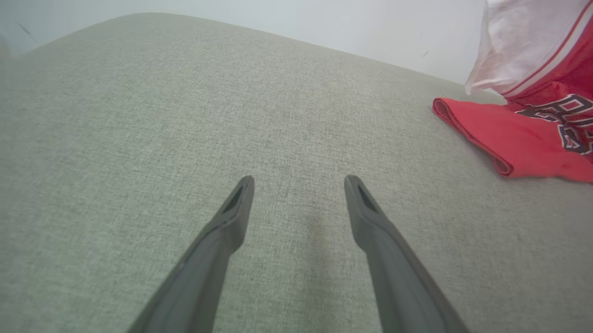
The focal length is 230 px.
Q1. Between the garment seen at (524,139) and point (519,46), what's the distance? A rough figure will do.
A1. 0.11 meters.

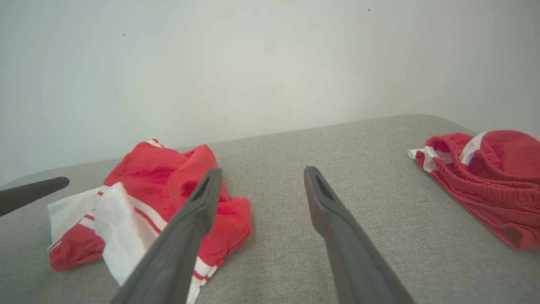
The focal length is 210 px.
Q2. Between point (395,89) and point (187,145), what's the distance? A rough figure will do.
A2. 0.61 meters.

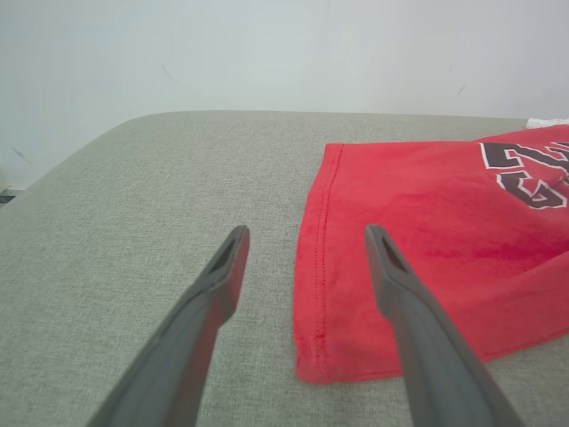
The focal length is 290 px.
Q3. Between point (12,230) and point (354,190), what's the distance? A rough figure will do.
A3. 0.30 meters.

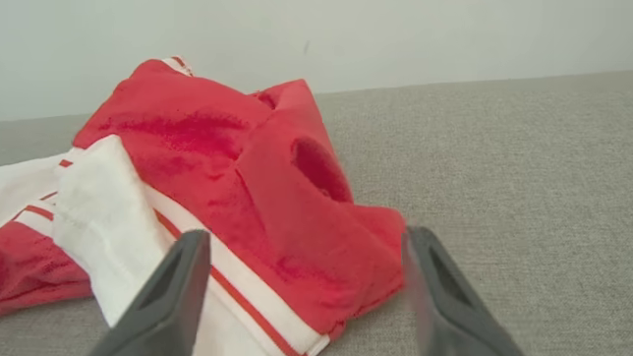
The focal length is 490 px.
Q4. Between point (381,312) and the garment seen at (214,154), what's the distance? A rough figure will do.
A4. 0.11 meters.

